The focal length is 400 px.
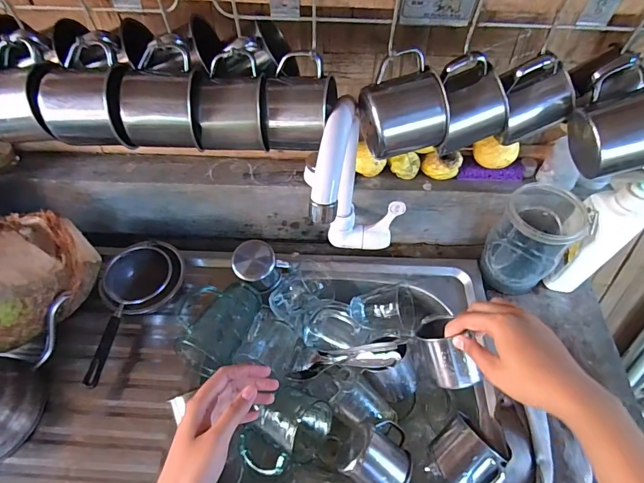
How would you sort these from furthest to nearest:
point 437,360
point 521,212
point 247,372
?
1. point 521,212
2. point 437,360
3. point 247,372

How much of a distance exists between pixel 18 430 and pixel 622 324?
104.2 centimetres

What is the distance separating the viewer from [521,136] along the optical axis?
38.6cm

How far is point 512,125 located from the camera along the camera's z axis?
37.5 centimetres

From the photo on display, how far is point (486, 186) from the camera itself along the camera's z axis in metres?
0.59

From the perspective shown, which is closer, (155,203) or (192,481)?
(192,481)

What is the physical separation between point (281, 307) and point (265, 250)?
0.10 meters

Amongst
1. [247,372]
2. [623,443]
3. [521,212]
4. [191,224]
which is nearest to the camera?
[623,443]

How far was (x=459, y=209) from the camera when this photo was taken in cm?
61.9

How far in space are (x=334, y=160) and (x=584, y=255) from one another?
436 mm

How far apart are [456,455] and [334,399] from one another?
6.04 inches

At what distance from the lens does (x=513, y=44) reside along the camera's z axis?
0.52 meters

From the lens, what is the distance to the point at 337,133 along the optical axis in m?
0.32

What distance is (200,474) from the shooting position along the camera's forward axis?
12.47 inches

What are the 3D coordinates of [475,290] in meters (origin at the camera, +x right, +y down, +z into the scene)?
(0.238, 0.077, 0.619)

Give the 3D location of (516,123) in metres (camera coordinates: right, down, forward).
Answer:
(0.183, -0.111, 0.375)

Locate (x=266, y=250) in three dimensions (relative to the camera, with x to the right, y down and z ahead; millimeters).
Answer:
(-84, 14, 591)

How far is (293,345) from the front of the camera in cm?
59.1

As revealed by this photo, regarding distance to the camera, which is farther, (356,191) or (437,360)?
(356,191)

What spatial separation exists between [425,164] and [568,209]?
21.8 centimetres

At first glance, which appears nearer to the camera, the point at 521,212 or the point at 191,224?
the point at 521,212

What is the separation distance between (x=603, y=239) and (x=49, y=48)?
667mm

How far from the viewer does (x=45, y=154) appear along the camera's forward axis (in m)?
0.66
